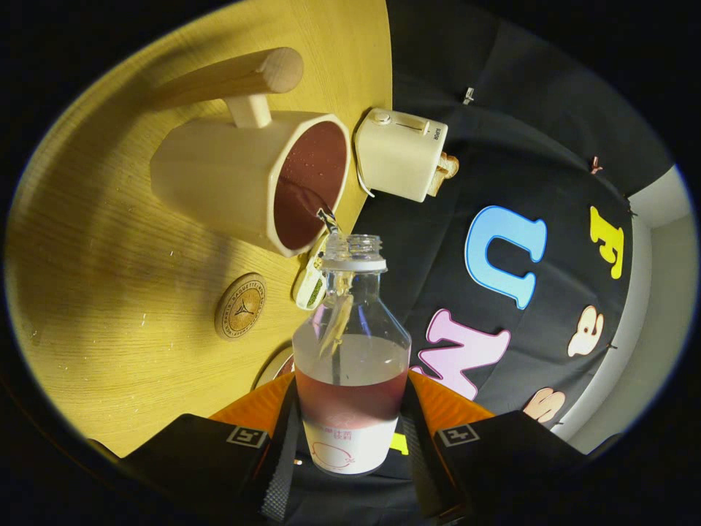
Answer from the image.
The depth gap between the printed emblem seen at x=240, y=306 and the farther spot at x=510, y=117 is 16.2 in.
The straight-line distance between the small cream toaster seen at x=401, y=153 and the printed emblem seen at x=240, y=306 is 14.1 in.
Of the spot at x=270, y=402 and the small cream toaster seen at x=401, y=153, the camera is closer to the spot at x=270, y=402.
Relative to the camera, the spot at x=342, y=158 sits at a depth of 5.0 in.
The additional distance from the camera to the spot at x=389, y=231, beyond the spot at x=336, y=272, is 22.7 in.
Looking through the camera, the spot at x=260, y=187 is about 2.9 in away.
